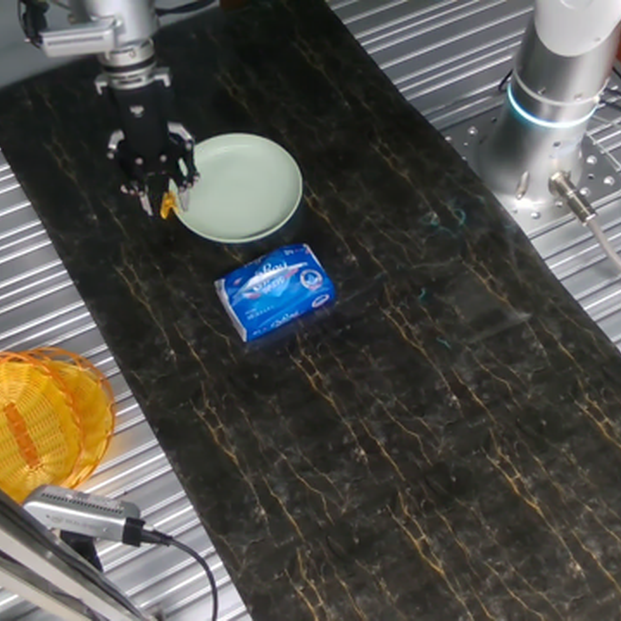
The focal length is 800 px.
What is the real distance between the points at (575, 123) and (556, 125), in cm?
2.7
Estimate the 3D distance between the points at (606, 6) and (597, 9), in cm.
1.1
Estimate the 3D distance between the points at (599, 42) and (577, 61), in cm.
3.7
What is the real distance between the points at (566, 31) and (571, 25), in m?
0.013
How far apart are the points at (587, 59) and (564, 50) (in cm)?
3.1
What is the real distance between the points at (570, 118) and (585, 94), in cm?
4.4
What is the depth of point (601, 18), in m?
0.901
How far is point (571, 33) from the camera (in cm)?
93.9
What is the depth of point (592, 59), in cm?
97.4
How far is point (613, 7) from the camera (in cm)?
88.4
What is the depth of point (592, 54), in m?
0.965
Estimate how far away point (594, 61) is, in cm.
97.9
